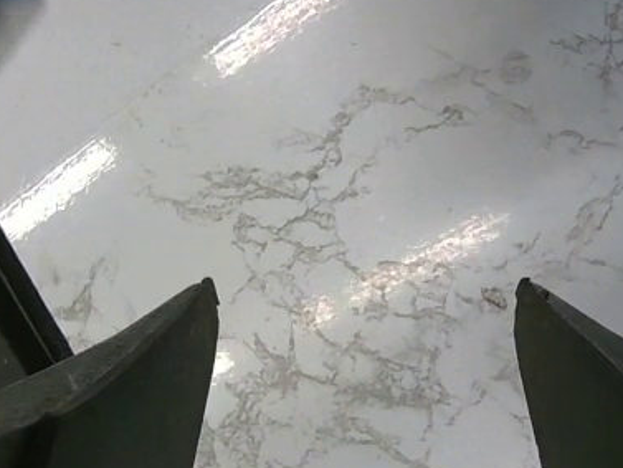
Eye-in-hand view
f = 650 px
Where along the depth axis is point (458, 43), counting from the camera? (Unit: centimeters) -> 25 cm.
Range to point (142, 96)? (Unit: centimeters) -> 32 cm.
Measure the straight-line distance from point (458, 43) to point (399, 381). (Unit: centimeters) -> 15 cm.
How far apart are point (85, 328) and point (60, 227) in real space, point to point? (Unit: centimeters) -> 6 cm.
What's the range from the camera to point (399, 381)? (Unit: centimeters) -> 30 cm.
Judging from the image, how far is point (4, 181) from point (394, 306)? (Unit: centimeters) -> 22 cm.
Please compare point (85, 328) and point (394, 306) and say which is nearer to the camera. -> Point (394, 306).
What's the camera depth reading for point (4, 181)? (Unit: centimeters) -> 36 cm.
